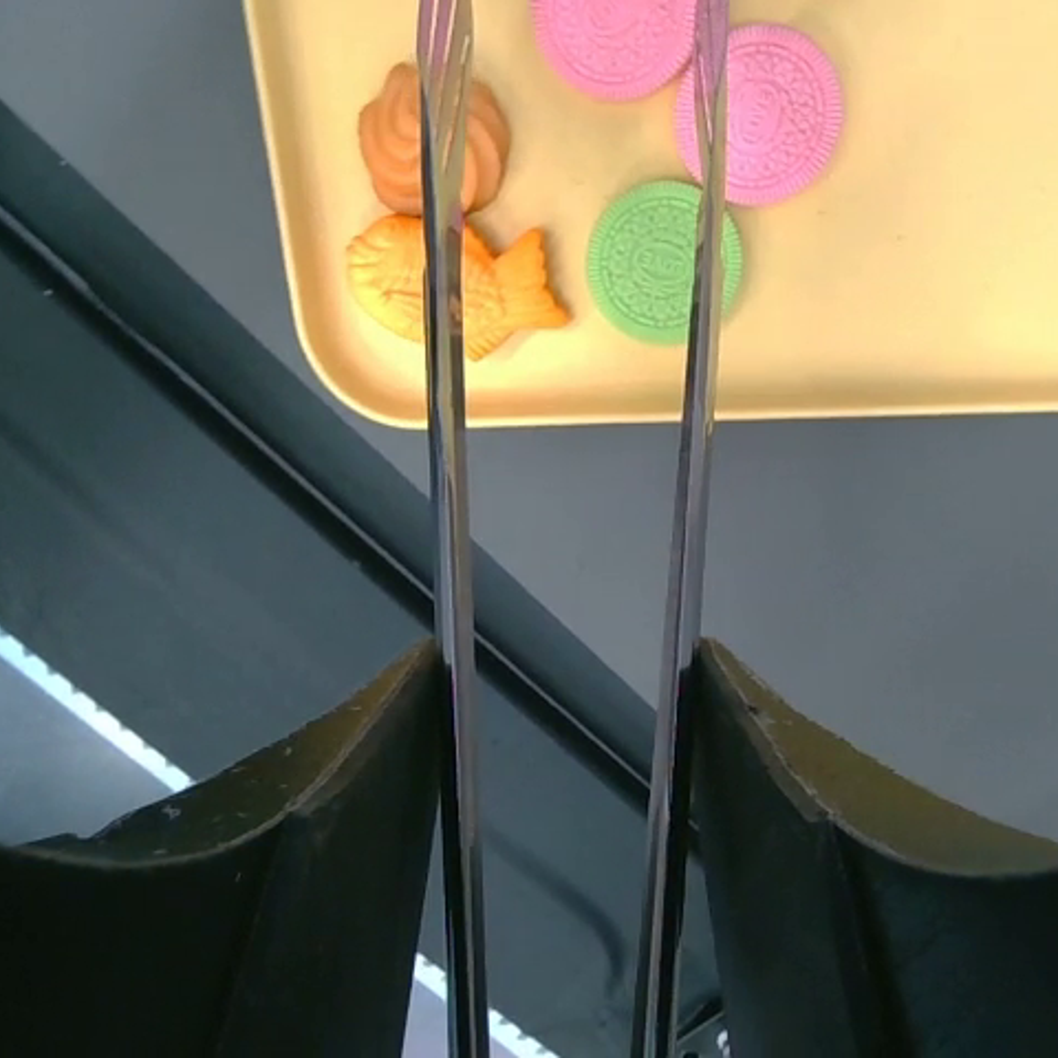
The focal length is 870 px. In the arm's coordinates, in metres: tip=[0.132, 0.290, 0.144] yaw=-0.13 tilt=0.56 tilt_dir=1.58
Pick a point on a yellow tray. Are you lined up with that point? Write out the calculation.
Yellow tray: pixel (1045, 221)
Spot straight below the gripper: (609, 469)
Offset right in the picture ~ 0.119 m
Offset up in the picture ~ 0.075 m
Picture right, in the arm's axes = (cos(yaw), sin(yaw)) = (cos(-0.13), sin(-0.13)) = (0.992, -0.130)
Picture up, in the arm's axes = (-sin(yaw), cos(yaw)) = (0.130, 0.992)
Move = offset right * picture right + offset up * picture up = 0.119 * (0.992, -0.130) + 0.075 * (0.130, 0.992) = (0.128, 0.059) m
Goal = tip + move = (0.132, 0.290) + (0.128, 0.059) = (0.260, 0.349) m
Distance to move = sqrt(0.128**2 + 0.059**2) = 0.141 m
Lined up (within 0.02 m)? 0.141 >= 0.02, so no
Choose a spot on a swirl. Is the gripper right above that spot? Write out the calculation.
Swirl: pixel (391, 144)
Spot straight below the gripper: (609, 469)
Offset right in the picture ~ -0.060 m
Offset up in the picture ~ 0.093 m
Picture right, in the arm's axes = (cos(yaw), sin(yaw)) = (cos(-0.13), sin(-0.13)) = (0.992, -0.130)
Picture up, in the arm's axes = (-sin(yaw), cos(yaw)) = (0.130, 0.992)
Move = offset right * picture right + offset up * picture up = -0.060 * (0.992, -0.130) + 0.093 * (0.130, 0.992) = (-0.047, 0.100) m
Goal = tip + move = (0.132, 0.290) + (-0.047, 0.100) = (0.085, 0.390) m
Distance to move = sqrt((-0.047)**2 + 0.100**2) = 0.110 m
Lined up (within 0.02 m)? 0.110 >= 0.02, so no
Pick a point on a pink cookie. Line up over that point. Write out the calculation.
Pink cookie: pixel (616, 49)
Spot straight below the gripper: (609, 469)
Offset right in the picture ~ 0.001 m
Offset up in the picture ~ 0.116 m
Picture right, in the arm's axes = (cos(yaw), sin(yaw)) = (cos(-0.13), sin(-0.13)) = (0.992, -0.130)
Picture up, in the arm's axes = (-sin(yaw), cos(yaw)) = (0.130, 0.992)
Move = offset right * picture right + offset up * picture up = 0.001 * (0.992, -0.130) + 0.116 * (0.130, 0.992) = (0.016, 0.115) m
Goal = tip + move = (0.132, 0.290) + (0.016, 0.115) = (0.148, 0.405) m
Distance to move = sqrt(0.016**2 + 0.115**2) = 0.116 m
Lined up before the move (within 0.02 m)? 0.116 >= 0.02, so no
